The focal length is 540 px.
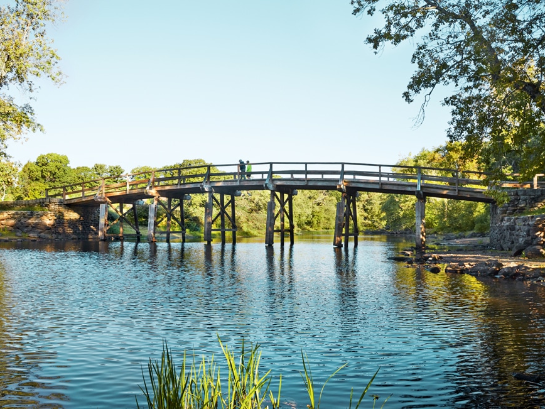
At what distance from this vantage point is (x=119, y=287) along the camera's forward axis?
16031 mm

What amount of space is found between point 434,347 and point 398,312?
3.33 m

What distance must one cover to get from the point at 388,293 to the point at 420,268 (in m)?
7.99

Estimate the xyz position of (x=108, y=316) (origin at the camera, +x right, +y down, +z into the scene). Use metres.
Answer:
(-3.48, 2.38, 11.41)

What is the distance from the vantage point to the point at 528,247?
23547 mm

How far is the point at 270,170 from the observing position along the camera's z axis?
3603cm

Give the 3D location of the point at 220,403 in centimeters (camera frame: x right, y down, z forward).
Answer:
(-59, 227, 613)

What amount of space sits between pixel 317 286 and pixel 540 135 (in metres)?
7.99

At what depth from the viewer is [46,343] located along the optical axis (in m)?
8.86

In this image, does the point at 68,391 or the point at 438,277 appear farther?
the point at 438,277

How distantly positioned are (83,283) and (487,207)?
1627 inches

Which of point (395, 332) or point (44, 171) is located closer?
point (395, 332)

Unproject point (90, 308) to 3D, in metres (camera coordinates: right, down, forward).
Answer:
(-4.20, 2.39, 12.37)

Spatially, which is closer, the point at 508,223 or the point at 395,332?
the point at 395,332

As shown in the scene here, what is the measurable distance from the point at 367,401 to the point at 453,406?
0.97m

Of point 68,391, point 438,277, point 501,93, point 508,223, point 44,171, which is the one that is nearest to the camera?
point 68,391

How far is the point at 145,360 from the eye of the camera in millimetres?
7945

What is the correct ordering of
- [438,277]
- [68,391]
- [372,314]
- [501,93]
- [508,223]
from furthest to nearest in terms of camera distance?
[508,223]
[438,277]
[501,93]
[372,314]
[68,391]

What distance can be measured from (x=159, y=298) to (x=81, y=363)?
6240mm

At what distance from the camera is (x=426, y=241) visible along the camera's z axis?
45937 mm

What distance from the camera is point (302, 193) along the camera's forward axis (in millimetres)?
79687

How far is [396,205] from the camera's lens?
68.6 meters

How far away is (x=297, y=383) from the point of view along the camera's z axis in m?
6.97
